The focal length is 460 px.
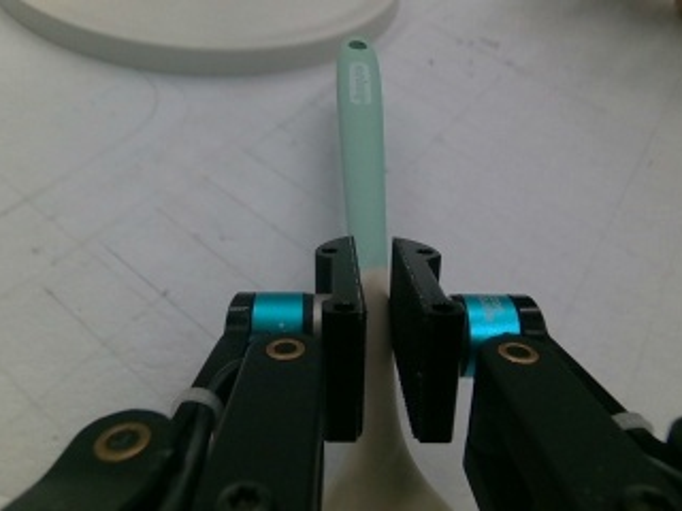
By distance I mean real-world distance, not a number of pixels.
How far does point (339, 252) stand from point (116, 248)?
7.6 cm

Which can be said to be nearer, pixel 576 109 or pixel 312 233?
pixel 312 233

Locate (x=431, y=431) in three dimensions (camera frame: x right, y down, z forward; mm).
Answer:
(16, 31, 81)

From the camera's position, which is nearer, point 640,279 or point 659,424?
point 659,424

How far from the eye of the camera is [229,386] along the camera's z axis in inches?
2.74

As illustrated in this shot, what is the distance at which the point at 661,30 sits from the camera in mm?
284

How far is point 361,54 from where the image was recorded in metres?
0.171

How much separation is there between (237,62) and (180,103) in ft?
0.099

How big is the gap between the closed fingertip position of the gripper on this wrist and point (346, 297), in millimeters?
33

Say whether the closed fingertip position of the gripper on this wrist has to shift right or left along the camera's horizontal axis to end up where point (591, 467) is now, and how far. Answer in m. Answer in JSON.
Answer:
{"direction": "right", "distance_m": 0.020}

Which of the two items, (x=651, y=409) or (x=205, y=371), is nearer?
(x=205, y=371)

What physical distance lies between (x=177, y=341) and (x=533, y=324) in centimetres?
8.7

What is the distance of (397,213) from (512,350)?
9.4 cm

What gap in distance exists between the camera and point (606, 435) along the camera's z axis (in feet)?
0.178

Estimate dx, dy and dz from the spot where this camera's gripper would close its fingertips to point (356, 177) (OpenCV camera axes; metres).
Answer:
(-0.002, -0.031, 0.027)

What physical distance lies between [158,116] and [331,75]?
0.076m

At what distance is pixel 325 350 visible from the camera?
0.078 m

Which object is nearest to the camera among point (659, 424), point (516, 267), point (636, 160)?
point (659, 424)

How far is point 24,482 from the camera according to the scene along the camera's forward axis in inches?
3.83

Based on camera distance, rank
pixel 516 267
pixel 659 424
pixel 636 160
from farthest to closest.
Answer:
1. pixel 636 160
2. pixel 516 267
3. pixel 659 424

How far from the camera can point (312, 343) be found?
2.73 inches

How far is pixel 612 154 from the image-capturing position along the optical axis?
0.662ft

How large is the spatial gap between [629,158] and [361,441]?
0.592ft

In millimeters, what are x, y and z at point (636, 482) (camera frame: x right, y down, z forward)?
(30, 23, 48)

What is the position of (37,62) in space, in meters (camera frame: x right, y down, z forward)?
(-0.120, -0.076, 0.178)

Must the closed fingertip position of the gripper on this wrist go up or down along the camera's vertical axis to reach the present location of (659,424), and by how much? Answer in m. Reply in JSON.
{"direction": "down", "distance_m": 0.037}

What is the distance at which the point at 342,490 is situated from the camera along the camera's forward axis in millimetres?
89
